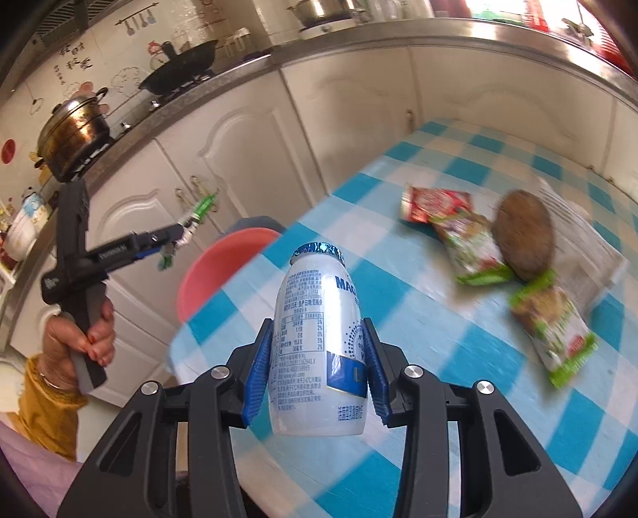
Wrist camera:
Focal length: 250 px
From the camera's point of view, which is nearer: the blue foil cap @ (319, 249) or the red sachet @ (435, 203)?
blue foil cap
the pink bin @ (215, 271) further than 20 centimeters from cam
Yes.
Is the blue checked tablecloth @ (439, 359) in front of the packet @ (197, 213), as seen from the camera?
Yes.
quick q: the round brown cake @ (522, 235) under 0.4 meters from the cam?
Yes.
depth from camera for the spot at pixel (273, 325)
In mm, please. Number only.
106
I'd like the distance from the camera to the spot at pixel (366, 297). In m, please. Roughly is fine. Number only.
0.20
